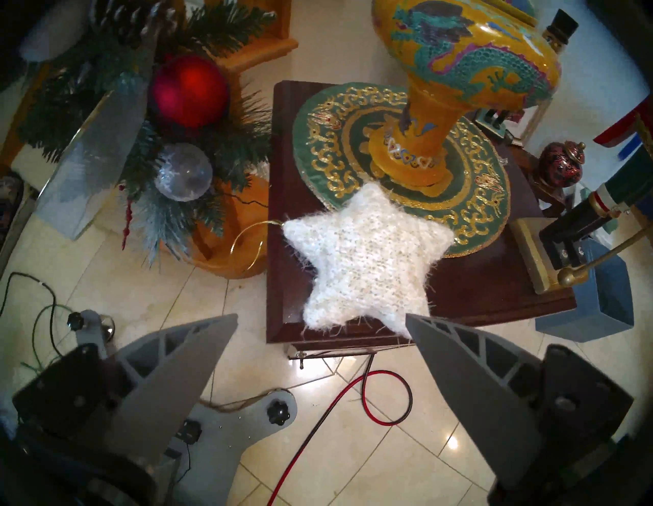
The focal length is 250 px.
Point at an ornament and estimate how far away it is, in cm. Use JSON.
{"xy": [184, 178], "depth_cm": 30.4}
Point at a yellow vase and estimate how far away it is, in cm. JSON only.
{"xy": [468, 55], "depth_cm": 11.4}
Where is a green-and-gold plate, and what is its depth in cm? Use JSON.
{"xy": [336, 120], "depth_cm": 27.1}
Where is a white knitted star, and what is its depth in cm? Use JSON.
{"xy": [373, 253], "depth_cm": 15.5}
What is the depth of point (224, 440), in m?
0.592
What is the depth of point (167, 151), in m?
0.285
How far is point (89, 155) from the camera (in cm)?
17.2
